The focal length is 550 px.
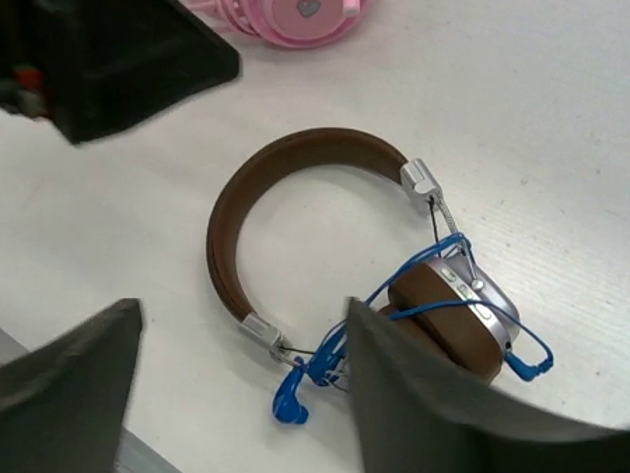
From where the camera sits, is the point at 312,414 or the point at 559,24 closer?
the point at 312,414

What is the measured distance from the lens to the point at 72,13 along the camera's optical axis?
0.533ft

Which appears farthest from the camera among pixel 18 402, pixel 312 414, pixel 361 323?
pixel 312 414

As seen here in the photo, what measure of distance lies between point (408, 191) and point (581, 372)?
0.15 meters

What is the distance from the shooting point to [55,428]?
87mm

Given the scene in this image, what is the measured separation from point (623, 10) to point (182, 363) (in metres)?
0.41

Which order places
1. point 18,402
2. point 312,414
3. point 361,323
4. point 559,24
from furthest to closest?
1. point 559,24
2. point 312,414
3. point 361,323
4. point 18,402

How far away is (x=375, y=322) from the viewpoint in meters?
0.13

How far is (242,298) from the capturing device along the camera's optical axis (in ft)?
1.16

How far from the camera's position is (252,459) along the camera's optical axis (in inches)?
13.29

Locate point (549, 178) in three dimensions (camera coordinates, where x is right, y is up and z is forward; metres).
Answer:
(0.158, 0.039, 0.387)

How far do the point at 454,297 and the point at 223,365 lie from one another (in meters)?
0.16

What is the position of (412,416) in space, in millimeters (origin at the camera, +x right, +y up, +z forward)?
(16, -30, 91)

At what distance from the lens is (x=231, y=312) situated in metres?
0.35

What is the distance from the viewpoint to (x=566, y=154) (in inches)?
15.44

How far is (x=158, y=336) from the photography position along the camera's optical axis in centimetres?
37.6

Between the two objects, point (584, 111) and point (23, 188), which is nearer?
point (584, 111)

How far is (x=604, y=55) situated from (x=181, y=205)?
32.9 centimetres

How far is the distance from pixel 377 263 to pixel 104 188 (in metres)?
0.23

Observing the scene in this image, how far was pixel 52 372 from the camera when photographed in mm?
89

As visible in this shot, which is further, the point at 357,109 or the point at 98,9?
the point at 357,109

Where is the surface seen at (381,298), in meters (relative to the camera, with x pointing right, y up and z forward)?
(0.043, -0.041, 0.366)

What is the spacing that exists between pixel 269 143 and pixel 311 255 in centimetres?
10.0
